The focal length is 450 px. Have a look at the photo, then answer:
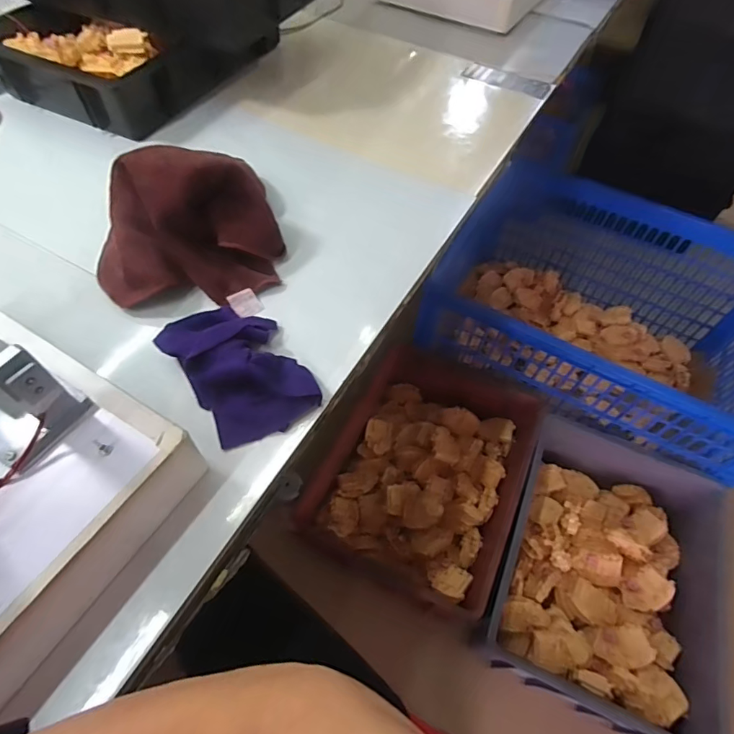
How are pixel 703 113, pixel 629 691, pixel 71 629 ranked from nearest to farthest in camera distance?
1. pixel 71 629
2. pixel 629 691
3. pixel 703 113

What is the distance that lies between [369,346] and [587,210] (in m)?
1.13

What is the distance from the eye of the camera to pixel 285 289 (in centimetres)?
53.5

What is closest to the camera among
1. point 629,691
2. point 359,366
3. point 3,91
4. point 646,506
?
point 359,366

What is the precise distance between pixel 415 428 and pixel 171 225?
788 millimetres

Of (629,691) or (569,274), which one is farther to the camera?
(569,274)

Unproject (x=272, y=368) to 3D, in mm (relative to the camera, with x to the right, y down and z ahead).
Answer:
(-92, 1, 439)

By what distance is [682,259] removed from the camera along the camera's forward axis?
4.192 ft

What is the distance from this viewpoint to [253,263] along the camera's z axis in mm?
534

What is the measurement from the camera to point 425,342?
3.863 ft

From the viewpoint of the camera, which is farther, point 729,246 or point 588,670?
point 729,246

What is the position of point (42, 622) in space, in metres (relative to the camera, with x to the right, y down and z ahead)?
(-0.219, 0.173, 0.306)

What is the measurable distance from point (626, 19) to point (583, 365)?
85.67 inches

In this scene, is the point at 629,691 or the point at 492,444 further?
the point at 492,444

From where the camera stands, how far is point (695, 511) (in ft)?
3.36

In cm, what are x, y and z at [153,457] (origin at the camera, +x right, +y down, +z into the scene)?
(-16.2, 6.9, 34.4)

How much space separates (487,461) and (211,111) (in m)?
0.91

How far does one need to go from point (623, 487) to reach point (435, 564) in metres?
0.53

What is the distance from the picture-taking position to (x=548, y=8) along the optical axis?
1075 mm

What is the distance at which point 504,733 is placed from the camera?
1.09m

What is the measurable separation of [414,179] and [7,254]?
0.56m

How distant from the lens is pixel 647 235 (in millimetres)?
1283

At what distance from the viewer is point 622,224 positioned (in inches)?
51.06
